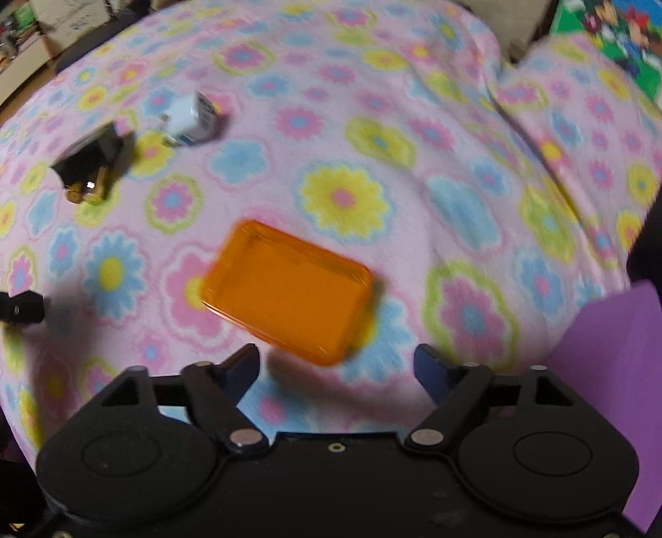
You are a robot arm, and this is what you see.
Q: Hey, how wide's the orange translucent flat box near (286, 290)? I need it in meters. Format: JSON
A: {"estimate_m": 0.061}
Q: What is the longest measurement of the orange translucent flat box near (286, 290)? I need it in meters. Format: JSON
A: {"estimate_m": 0.098}
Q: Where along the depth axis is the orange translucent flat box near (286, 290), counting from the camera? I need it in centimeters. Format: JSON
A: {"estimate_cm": 17.1}
